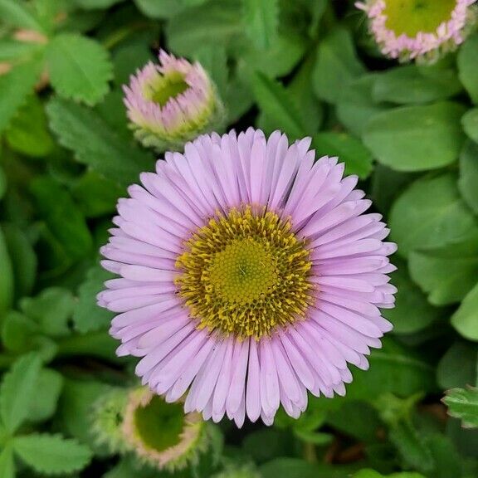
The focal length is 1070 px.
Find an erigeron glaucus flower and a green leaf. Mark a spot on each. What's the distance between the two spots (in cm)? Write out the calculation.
Erigeron glaucus flower: pixel (248, 275), depth ~ 14.6 cm
Green leaf: pixel (96, 143), depth ~ 16.4 cm
Offset in the image plane ~ 3.1 cm
Depth offset = 16.4 - 14.6 = 1.8 cm
Distance = sqrt(offset in the image plane**2 + depth offset**2) = sqrt(3.1**2 + 1.8**2) = 3.6 cm
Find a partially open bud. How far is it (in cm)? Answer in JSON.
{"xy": [172, 103], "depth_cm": 14.6}
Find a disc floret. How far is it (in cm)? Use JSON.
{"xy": [246, 274], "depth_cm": 14.6}
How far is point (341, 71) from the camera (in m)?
0.168
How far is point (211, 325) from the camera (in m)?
0.144
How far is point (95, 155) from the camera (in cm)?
16.3
